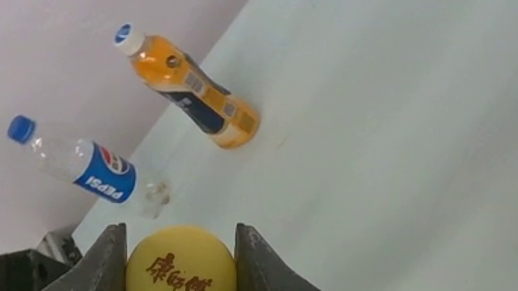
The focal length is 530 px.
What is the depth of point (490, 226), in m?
0.449
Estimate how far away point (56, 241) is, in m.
0.889
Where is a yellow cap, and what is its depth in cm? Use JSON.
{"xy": [180, 271], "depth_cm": 10.6}
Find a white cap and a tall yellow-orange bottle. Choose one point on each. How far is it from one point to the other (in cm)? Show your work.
White cap: pixel (130, 41), depth ≈ 55.9 cm
Tall yellow-orange bottle: pixel (169, 72), depth ≈ 58.0 cm
Difference in the image plane ≈ 5.0 cm
Depth difference = 58.0 - 55.9 = 2.1 cm
Distance = √(difference in the image plane² + depth difference²) = √(5.0² + 2.1²) = 5.4 cm
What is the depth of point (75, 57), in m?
0.793
